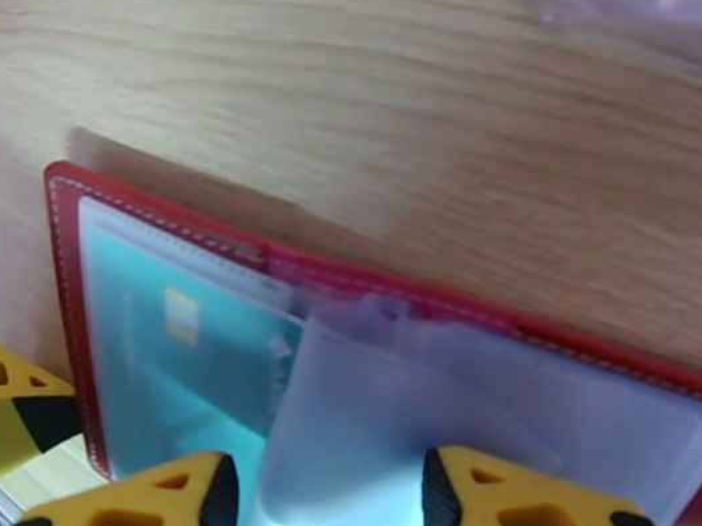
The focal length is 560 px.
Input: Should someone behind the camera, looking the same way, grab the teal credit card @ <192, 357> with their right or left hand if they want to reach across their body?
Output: Right.
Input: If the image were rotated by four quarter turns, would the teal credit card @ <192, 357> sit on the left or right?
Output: Left.
